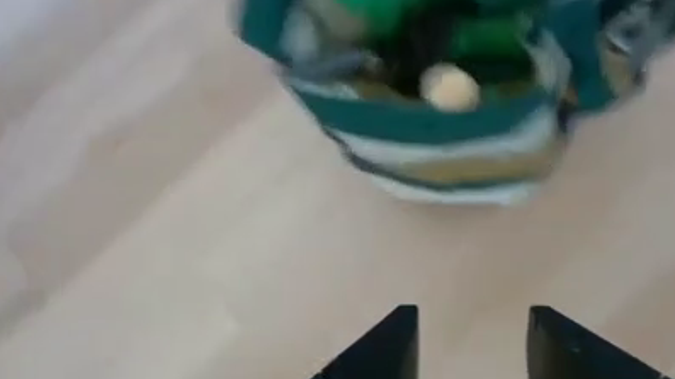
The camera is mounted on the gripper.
The spot at pixel (425, 43) or the spot at pixel (226, 243): which one is nearer the camera? Use a full sentence.
Of the two, the spot at pixel (425, 43) and the spot at pixel (226, 243), the one nearest the camera is the spot at pixel (425, 43).
What's the camera depth reading for the spot at pixel (123, 299)? Use a full sentence.
The distance between the lens and the spot at pixel (123, 299) is 36cm.
Is the spot at pixel (556, 9) in front of the spot at pixel (55, 46), as seen from the camera? Return a boolean.
true
please estimate depth for the spot at pixel (340, 197)
Use a full sentence.
The camera is separated from the spot at pixel (340, 197) by 34cm.
What is the Euclidean distance between the spot at pixel (340, 197) and the spot at pixel (55, 46)? Use a full sentence.
The distance from the spot at pixel (340, 197) to the spot at pixel (55, 46) is 20cm.
distance from camera to the spot at pixel (186, 350)? Use a full sentence.
The spot at pixel (186, 350) appears at a camera distance of 35cm.
